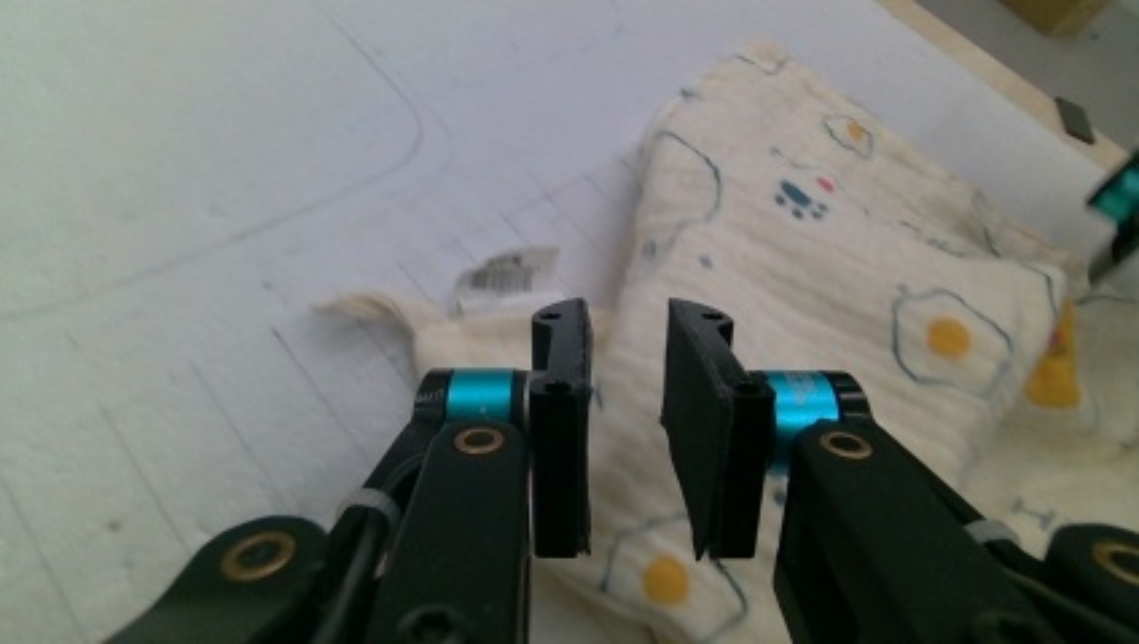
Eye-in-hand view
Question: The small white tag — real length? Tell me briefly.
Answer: close to 3.0 centimeters

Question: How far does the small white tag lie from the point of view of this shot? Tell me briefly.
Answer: I'd say 18.0 centimeters.

